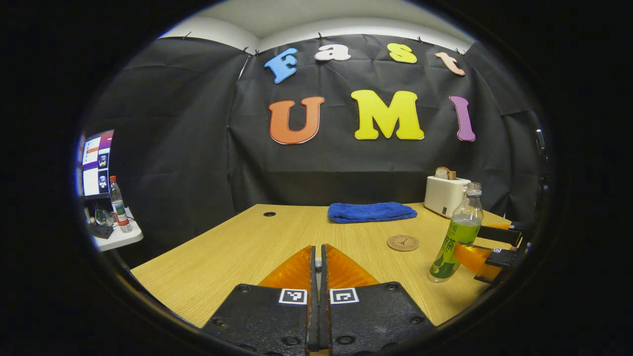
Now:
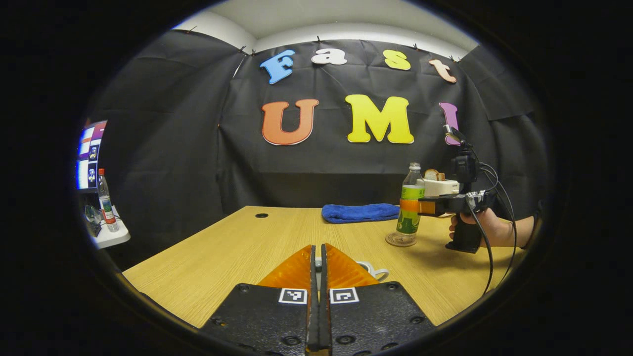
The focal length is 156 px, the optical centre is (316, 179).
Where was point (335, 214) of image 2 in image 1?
[339, 214]
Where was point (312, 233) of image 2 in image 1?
[316, 233]
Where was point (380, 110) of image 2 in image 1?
[387, 105]
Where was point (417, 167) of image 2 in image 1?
moved
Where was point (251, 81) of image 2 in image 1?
[257, 81]
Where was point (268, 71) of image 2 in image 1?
[273, 71]
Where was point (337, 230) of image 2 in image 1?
[340, 230]
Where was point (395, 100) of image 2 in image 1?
[403, 94]
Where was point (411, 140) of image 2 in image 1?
[421, 136]
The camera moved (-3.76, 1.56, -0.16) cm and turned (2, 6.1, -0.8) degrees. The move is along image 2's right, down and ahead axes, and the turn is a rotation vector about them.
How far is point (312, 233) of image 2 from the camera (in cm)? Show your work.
Same point in image 1: (316, 233)
Lens distortion: too large to triangulate
Estimated depth ≈ 40.4 cm
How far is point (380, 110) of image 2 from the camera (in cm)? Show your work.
Same point in image 1: (387, 105)
Lens distortion: too large to triangulate
Estimated depth ≈ 63.8 cm
